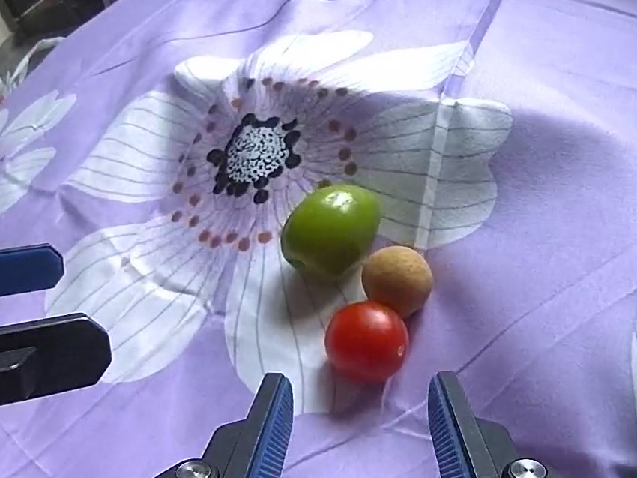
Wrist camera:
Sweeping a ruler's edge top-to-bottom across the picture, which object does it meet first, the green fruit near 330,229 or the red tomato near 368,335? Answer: The green fruit.
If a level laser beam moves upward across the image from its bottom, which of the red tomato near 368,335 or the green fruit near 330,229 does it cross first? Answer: The red tomato.
